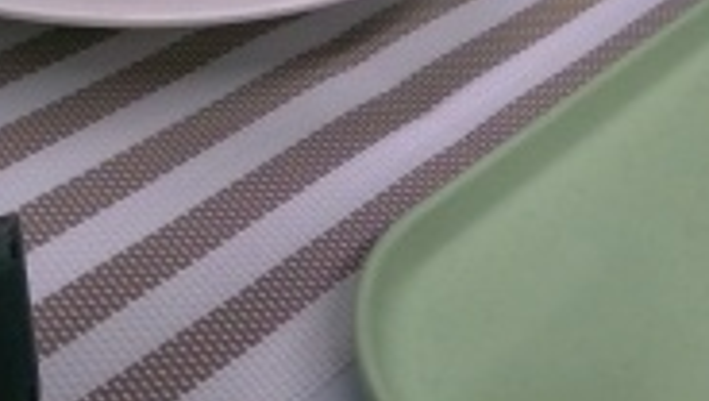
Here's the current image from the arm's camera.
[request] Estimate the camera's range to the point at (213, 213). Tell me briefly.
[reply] 18.0 cm from the camera.
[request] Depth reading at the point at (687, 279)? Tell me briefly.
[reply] Estimated at 17.9 cm.
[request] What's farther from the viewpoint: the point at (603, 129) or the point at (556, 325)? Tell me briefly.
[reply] The point at (603, 129) is farther.
